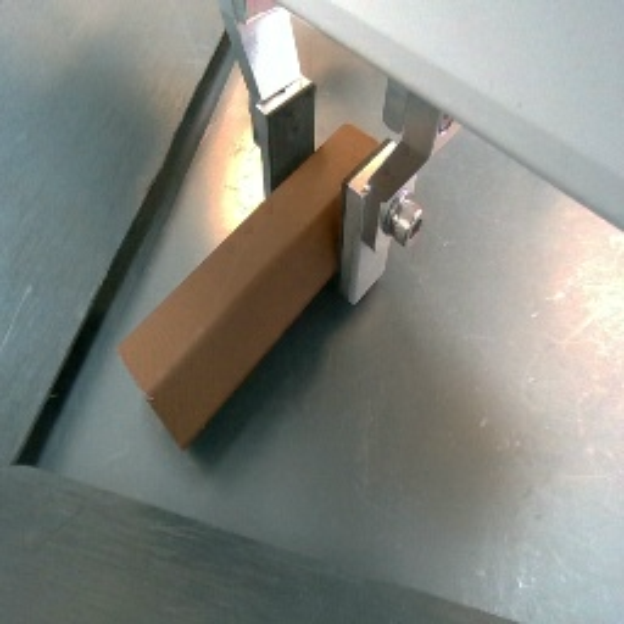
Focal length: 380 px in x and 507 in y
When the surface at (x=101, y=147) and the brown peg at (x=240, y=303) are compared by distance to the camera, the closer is the brown peg at (x=240, y=303).
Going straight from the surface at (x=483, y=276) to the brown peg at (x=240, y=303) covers 94 millimetres.
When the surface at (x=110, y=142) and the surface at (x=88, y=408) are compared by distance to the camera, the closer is the surface at (x=88, y=408).
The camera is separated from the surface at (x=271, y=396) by 133 millimetres.
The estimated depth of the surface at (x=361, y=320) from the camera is 143 millimetres.
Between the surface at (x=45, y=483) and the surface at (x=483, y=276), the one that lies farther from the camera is the surface at (x=483, y=276).
